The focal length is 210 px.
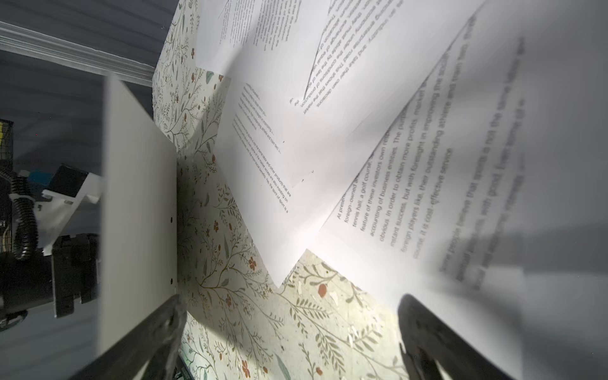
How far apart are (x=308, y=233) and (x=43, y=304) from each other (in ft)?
0.940

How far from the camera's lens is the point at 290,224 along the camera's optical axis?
0.188 m

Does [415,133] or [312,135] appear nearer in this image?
[415,133]

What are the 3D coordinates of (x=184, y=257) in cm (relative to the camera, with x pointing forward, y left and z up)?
(42.6, 21.6, -13.6)

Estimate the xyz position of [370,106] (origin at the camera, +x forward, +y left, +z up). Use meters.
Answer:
(0.129, -0.047, 0.045)

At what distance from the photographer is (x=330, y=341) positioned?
0.156 meters

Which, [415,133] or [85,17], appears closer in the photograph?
[415,133]

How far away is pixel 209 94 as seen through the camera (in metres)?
0.327

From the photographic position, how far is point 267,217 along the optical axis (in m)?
0.213

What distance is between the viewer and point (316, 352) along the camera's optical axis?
0.167m

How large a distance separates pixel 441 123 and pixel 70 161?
2.723 feet

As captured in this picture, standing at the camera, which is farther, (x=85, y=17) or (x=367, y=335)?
(x=85, y=17)

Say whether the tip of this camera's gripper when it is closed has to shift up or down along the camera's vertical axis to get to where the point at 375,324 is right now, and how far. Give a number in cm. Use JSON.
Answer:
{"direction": "down", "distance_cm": 2.9}

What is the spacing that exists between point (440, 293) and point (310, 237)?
0.291ft

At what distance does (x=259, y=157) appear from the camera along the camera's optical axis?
22.0 centimetres

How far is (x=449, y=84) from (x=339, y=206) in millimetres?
87

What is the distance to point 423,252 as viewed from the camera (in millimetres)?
110

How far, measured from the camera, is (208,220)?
327 millimetres

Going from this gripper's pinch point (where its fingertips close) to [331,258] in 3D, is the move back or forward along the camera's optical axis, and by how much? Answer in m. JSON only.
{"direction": "forward", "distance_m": 0.060}

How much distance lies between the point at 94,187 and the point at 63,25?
0.571m

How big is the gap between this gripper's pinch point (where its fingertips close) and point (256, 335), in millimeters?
174

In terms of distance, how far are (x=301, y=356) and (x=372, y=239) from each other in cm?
12.3

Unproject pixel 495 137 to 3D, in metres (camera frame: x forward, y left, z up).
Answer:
(0.089, -0.085, 0.018)

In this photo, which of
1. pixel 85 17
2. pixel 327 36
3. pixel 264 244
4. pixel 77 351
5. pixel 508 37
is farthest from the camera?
pixel 77 351

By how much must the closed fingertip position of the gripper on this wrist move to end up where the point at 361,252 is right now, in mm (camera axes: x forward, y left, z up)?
(42, -45, 10)

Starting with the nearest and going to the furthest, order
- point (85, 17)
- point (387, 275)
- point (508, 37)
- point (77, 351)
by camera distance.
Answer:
point (508, 37) → point (387, 275) → point (85, 17) → point (77, 351)

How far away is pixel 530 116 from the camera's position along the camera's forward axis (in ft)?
0.267
